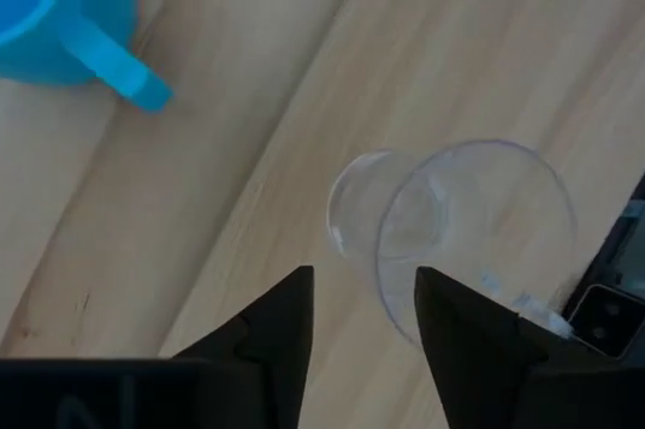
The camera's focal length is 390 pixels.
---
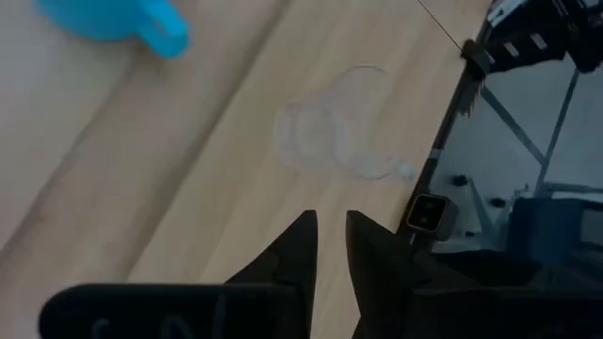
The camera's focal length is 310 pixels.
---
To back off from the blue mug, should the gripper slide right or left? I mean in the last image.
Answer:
right
